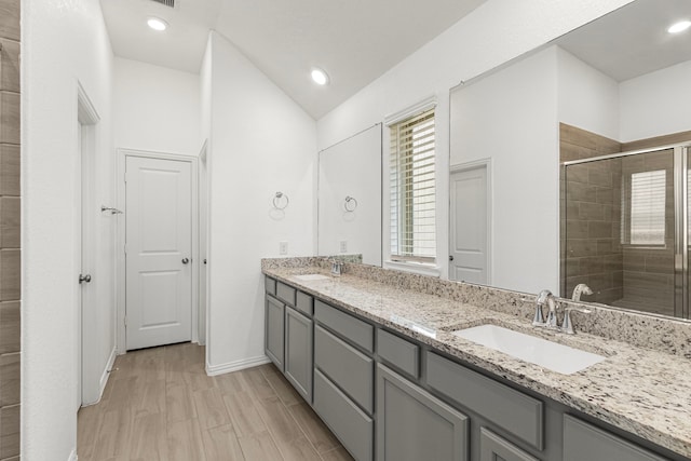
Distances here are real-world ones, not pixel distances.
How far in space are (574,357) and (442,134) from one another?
1.33 meters

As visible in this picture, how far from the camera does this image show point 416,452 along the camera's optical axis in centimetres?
134

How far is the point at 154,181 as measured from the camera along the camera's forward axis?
11.7 ft

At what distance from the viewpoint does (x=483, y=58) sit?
1765mm

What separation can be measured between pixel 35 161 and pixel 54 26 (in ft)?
2.24

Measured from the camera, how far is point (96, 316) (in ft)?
8.32

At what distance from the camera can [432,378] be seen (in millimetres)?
1250

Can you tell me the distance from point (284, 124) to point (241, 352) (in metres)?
2.17

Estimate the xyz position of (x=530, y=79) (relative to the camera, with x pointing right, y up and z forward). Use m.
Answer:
(0.84, 0.69, 1.55)

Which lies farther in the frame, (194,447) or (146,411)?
(146,411)

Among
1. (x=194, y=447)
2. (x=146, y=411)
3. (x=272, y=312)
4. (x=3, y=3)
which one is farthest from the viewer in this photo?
(x=272, y=312)

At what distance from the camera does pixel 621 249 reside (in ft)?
4.16

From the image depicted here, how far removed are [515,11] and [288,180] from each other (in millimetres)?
2267

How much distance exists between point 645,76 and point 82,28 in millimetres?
2849

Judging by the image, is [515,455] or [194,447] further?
[194,447]

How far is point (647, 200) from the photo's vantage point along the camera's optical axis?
1192 mm

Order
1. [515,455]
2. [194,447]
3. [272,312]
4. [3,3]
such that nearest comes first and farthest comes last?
[515,455], [3,3], [194,447], [272,312]

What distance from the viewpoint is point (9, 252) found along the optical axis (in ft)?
4.00

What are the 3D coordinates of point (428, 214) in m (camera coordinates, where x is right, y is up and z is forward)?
(0.52, 0.10, 2.16)

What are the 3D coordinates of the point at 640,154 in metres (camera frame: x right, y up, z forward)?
(1.06, 0.27, 1.22)

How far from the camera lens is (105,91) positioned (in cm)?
285

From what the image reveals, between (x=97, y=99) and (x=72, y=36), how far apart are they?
32.2 inches
